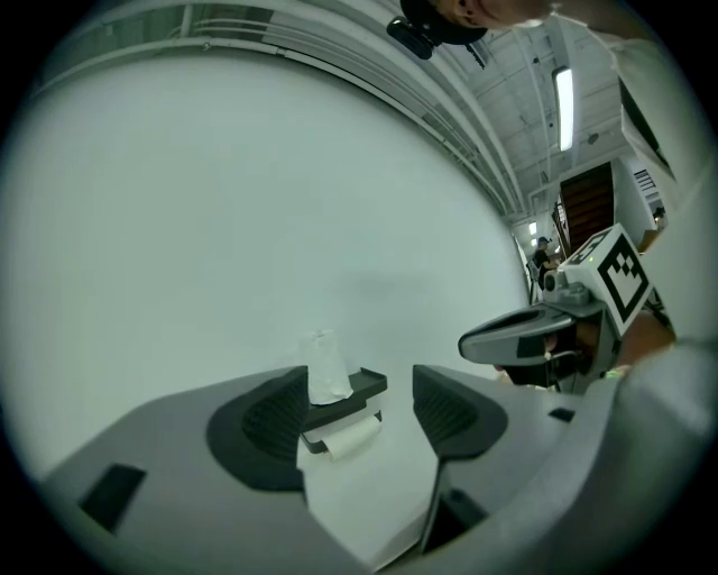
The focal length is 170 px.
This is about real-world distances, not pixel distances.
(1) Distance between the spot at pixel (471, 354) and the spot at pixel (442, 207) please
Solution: 0.873 meters
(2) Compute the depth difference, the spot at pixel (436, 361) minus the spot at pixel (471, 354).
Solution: 0.343 meters
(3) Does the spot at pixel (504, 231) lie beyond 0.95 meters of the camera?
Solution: yes
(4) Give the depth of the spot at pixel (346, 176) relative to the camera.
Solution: 0.449 meters
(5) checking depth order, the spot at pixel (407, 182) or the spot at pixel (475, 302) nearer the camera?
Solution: the spot at pixel (407, 182)
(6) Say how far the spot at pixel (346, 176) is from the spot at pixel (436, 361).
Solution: 0.631 meters
